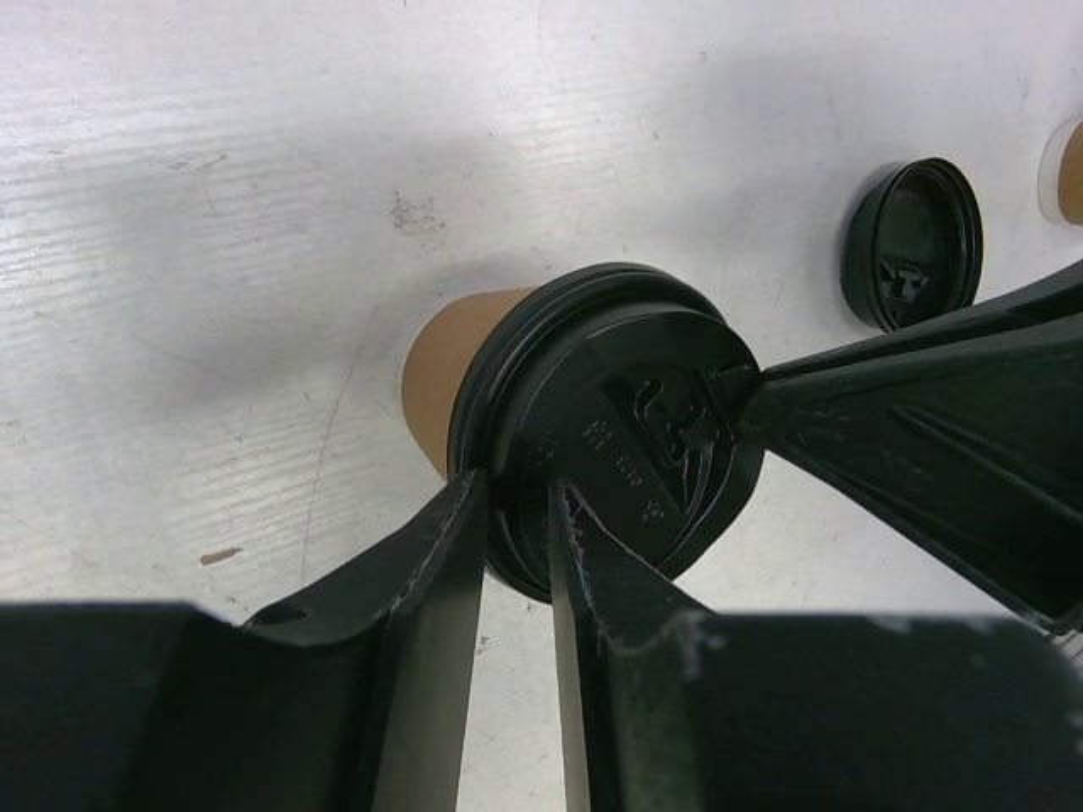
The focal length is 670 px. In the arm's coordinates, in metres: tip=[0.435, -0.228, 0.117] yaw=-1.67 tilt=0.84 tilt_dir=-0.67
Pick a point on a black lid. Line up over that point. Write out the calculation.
Black lid: at (911, 263)
Where the gripper would land: (515, 490)
Gap right in the picture ≈ 0.279 m
Gap up in the picture ≈ 0.055 m
Picture right, in the arm's axes = (cos(yaw), sin(yaw)) = (cos(-1.67), sin(-1.67)) = (-0.099, -0.995)
Picture up, in the arm's axes = (-sin(yaw), cos(yaw)) = (0.995, -0.099)
Move = gap right × picture right + gap up × picture up = 0.279 × (-0.099, -0.995) + 0.055 × (0.995, -0.099) = (0.027, -0.283) m
New position = tip + move = (0.435, -0.228) + (0.027, -0.283) = (0.462, -0.511) m
Distance to move = √(0.027² + (-0.283)²) = 0.284 m
Lined up to begin with (within 0.02 m)? 0.284 ≥ 0.02, so no
